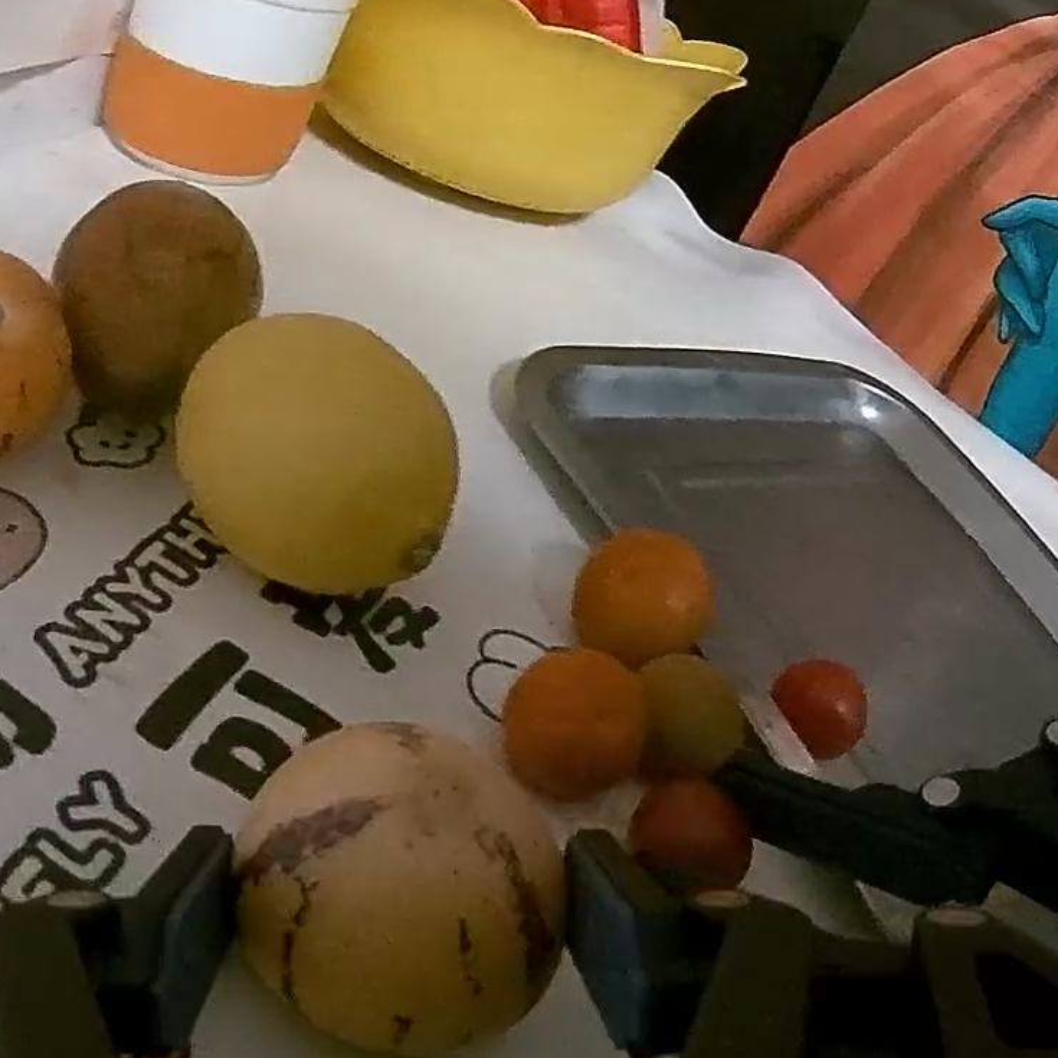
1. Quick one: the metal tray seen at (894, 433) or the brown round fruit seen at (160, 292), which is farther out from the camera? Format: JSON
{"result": "metal tray"}
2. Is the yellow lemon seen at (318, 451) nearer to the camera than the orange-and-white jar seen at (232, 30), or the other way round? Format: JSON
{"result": "yellow lemon"}
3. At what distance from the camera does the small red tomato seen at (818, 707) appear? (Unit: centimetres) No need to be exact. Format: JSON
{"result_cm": 24}
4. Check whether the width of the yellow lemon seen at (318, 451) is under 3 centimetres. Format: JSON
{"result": false}
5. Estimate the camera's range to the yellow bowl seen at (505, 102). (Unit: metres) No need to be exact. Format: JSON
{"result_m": 0.39}
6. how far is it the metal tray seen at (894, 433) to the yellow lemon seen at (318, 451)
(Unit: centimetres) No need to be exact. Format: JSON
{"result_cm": 30}
